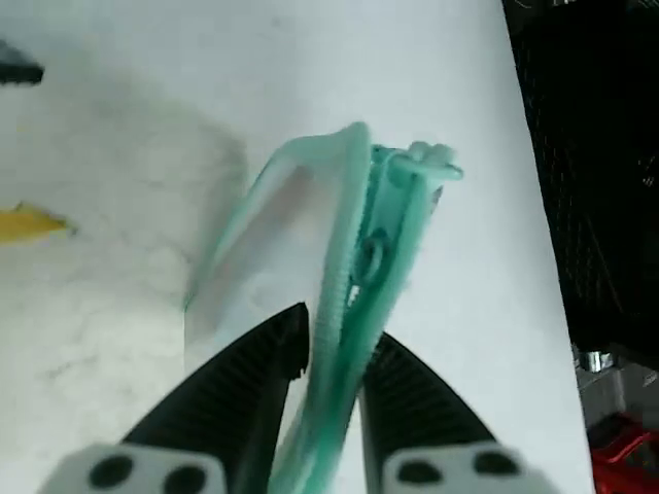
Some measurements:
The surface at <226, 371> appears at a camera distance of 10.5 centimetres.
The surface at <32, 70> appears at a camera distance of 25.9 centimetres.
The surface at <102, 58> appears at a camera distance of 27.4 centimetres.
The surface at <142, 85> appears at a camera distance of 28.4 centimetres.
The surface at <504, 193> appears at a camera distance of 41.0 centimetres.
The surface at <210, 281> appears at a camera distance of 29.2 centimetres.
